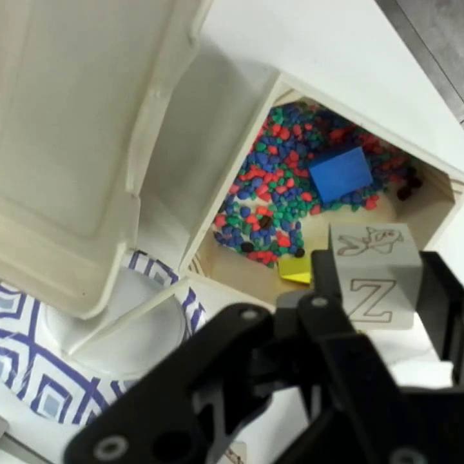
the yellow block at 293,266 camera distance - 33.7cm
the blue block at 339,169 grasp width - 3.7cm
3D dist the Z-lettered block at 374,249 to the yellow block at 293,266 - 17.3cm
